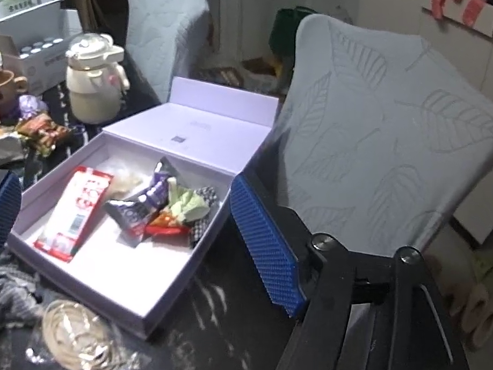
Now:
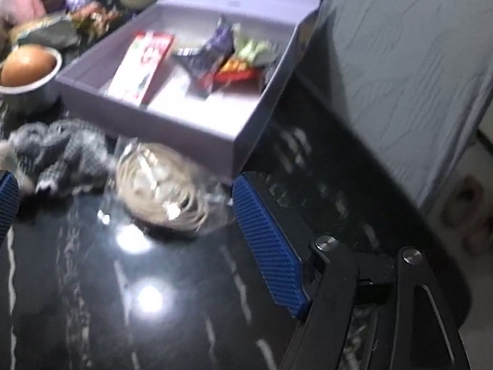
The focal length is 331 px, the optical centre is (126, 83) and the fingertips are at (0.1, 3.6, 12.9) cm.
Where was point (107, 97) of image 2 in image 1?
[37, 253]
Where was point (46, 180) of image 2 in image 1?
out of view
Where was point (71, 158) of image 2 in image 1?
[4, 303]
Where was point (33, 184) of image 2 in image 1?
out of view
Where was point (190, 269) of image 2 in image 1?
out of view
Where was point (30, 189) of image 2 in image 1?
out of view
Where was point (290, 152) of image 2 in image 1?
[208, 310]
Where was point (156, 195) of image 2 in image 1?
[74, 347]
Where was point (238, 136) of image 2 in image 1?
[149, 312]
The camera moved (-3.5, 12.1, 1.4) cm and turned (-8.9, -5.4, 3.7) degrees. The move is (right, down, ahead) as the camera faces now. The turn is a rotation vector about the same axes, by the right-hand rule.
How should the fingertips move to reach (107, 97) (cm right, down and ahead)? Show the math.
In image 1: (37, 253)
Lens distortion: too large to triangulate
Depth by eye ≈ 32.9 cm
Right of the camera = (x − centre x) × depth / focal length = (107 − 126) × 32.9 / 331 = -1.9 cm
Down from the camera = (y − centre y) × depth / focal length = (97 − 83) × 32.9 / 331 = 1.4 cm
From the fingertips = (right, down, depth) − fingertips = (-1.9, 1.4, 32.9) − (0.1, 3.6, 12.9) = (-2.0, -2.2, 20.0) cm
Between the fingers? no
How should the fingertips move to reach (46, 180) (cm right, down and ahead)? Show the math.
In image 1: out of view, so can't triangulate
Depth by eye ≈ 29.1 cm
Right of the camera ≈ -7.4 cm
Down from the camera ≈ 9.0 cm
From the fingertips = (right, down, depth) − fingertips = (-7.4, 9.0, 29.1) − (0.1, 3.6, 12.9) = (-7.5, 5.4, 16.2) cm
Between the fingers? no
